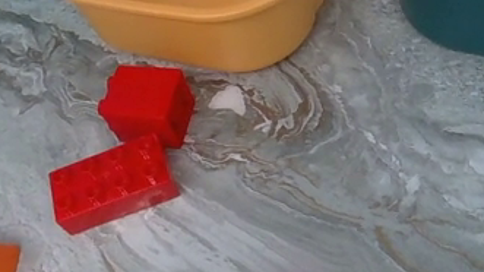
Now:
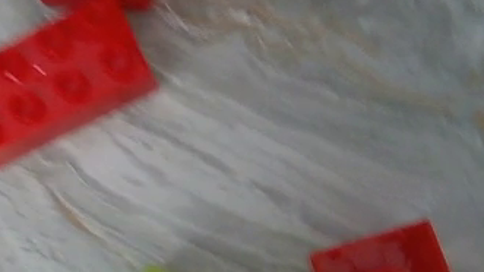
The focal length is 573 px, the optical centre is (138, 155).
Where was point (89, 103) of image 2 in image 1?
[131, 194]
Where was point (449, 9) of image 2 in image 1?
[366, 162]
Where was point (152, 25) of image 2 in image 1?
[181, 157]
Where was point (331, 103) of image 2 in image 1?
[284, 213]
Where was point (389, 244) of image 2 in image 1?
out of view
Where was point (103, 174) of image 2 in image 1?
[135, 244]
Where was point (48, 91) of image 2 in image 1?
[109, 185]
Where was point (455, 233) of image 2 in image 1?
out of view
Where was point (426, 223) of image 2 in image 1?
out of view
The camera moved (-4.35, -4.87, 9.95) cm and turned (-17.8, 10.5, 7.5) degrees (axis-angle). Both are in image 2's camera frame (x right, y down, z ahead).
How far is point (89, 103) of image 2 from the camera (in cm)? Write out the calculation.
In image 1: (131, 194)
Lens distortion: small
Corrected for the turn = (131, 194) rotated by (17.8, -10.5, -7.5) degrees = (16, 20)
Parallax in y = 20 - 103 = -83 px
Pixels from centre = 20 - 155 = -135 px
Depth = (focal length * move down - pixels from centre * move ahead) / parallax = (573 * (-4.87) - (-135) * 9.95) / (-83) = (-2790.51 - (-1343.25)) / (-83) = -1447.26 / (-83) = 17.4 cm
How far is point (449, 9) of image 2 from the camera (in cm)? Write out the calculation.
In image 1: (366, 162)
Lens distortion: small
Corrected for the turn = (366, 162) rotated by (17.8, -10.5, -7.5) degrees = (247, -40)
Parallax in x = 247 - 449 = -202 px
Pixels from centre = 247 - 138 = 109 px
Depth = (focal length * move right - pixels from centre * move ahead) / parallax = (573 * (-4.35) - 109 * 9.95) / (-202) = (-2492.55 - 1084.55) / (-202) = -3577.1 / (-202) = 17.7 cm
